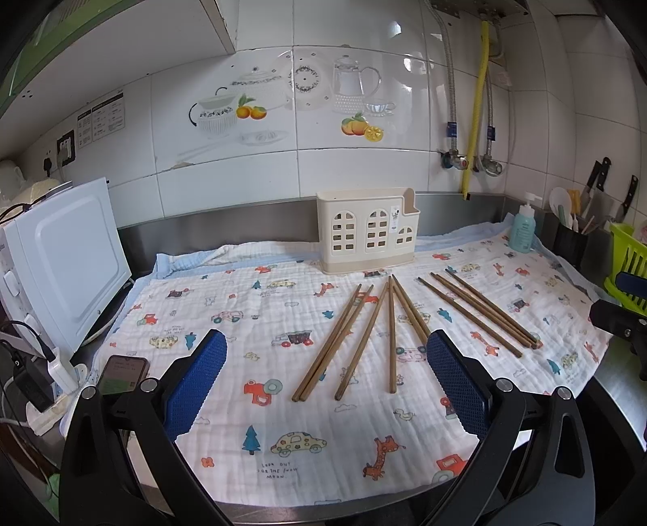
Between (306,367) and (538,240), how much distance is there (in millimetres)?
661

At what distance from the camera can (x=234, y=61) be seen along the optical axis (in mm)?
373

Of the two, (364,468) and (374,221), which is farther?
(374,221)

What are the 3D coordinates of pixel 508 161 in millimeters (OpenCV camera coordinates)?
(581, -320, 589)

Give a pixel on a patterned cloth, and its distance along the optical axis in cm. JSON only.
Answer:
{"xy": [283, 425], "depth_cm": 20.4}

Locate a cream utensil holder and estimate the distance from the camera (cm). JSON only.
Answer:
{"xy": [366, 231], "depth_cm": 43.2}

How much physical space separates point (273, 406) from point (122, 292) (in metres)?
0.445

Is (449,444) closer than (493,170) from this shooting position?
Yes

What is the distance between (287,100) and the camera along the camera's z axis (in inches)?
17.37

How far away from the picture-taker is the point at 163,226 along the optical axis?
48.3 centimetres

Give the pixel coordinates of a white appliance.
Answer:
[69, 259]

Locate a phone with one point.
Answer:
(121, 374)

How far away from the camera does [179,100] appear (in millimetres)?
384

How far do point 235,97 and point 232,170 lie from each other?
164mm

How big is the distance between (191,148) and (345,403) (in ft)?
1.780

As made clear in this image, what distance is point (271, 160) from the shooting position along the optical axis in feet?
1.620

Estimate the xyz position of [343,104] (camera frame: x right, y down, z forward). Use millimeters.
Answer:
(37, -343, 466)

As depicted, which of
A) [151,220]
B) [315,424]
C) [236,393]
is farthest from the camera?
[151,220]

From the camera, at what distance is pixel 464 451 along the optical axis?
155 mm

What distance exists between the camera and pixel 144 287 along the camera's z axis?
0.421 m

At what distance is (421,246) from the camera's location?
0.559m
